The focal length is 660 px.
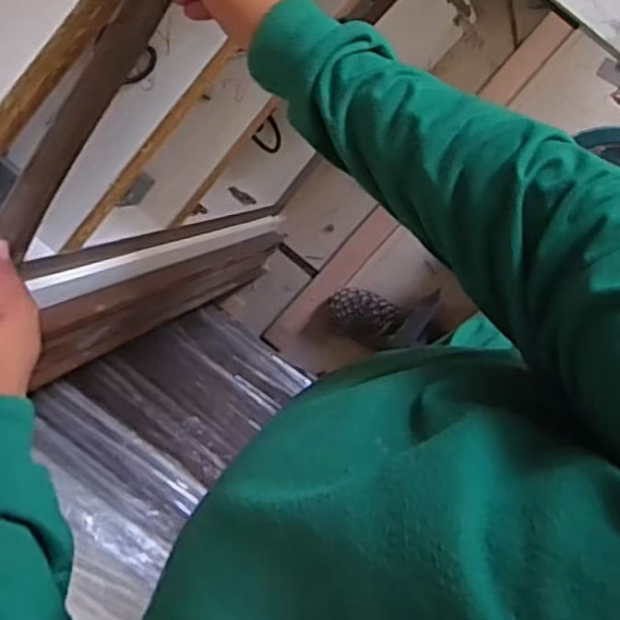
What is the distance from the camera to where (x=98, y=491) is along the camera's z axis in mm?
826

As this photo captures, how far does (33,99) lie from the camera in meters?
0.51

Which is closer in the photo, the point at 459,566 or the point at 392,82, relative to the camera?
the point at 459,566

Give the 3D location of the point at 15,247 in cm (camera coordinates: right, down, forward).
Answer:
(-21.2, -5.5, 56.0)

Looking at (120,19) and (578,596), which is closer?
(578,596)

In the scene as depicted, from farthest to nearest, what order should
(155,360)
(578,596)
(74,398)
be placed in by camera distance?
(155,360) > (74,398) > (578,596)

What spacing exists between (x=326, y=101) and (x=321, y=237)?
3.237 feet

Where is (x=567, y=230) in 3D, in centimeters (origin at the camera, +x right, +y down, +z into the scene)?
(13.4, -4.1, 32.6)

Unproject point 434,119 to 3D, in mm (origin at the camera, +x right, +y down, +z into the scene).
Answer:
(71, -111, 368)

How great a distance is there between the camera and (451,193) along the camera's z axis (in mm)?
361

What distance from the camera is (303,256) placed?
1.40 metres

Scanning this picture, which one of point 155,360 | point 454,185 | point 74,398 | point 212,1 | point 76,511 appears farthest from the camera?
point 155,360

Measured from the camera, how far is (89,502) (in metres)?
0.81

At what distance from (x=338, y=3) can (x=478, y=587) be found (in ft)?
2.57

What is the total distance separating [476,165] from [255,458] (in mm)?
196

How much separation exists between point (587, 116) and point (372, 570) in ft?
3.69

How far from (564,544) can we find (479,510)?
41 millimetres

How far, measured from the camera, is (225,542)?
0.37 metres

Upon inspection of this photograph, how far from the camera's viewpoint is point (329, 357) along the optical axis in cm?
146.1

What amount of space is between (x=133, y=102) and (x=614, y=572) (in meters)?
0.63

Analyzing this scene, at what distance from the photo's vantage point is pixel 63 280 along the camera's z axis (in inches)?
31.52

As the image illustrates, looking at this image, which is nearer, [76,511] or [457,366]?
[457,366]

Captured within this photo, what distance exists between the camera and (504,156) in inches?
13.68
